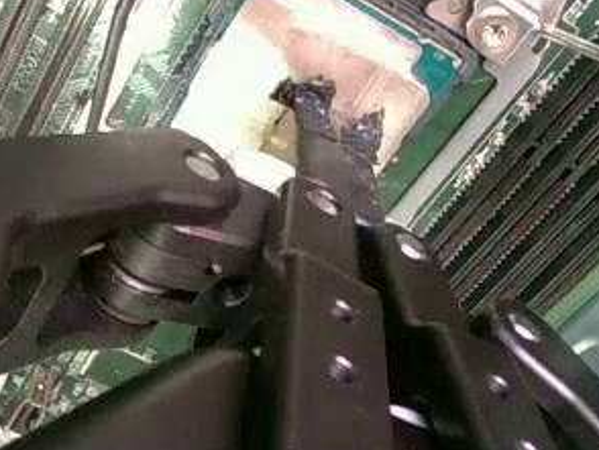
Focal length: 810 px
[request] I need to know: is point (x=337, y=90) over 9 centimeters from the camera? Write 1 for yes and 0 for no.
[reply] 1
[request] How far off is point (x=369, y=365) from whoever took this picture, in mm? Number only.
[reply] 86
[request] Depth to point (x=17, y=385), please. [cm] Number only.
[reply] 21.0
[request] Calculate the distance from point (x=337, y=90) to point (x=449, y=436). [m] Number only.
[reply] 0.087
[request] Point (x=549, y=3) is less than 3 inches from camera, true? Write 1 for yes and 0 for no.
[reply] 0
